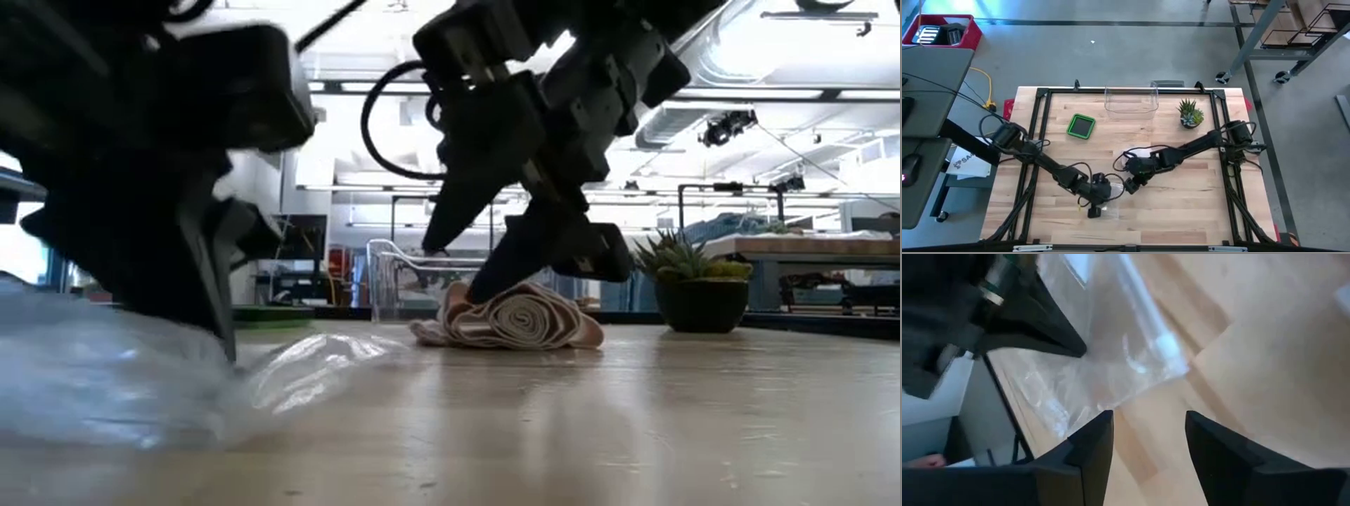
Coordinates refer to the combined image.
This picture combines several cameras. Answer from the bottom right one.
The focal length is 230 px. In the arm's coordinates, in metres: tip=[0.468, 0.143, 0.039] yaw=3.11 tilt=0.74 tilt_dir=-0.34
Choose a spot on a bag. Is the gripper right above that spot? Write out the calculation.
Bag: pixel (1133, 359)
Where the gripper would land: (1192, 402)
Error right in the image ≈ -0.047 m
Error up in the image ≈ 0.026 m
Image right, in the arm's axes = (cos(yaw), sin(yaw)) = (cos(3.11), sin(3.11)) = (-1.000, 0.032)
Image up, in the arm's axes = (-sin(yaw), cos(yaw)) = (-0.032, -1.000)
Move = error right × image right + error up × image up = -0.047 × (-1.000, 0.032) + 0.026 × (-0.032, -1.000) = (0.046, -0.028) m
Goal = tip + move = (0.468, 0.143) + (0.046, -0.028) = (0.514, 0.115) m
Distance to move = √(0.046² + (-0.028)²) = 0.054 m
Lined up (within 0.02 m)? 0.054 ≥ 0.02, so no
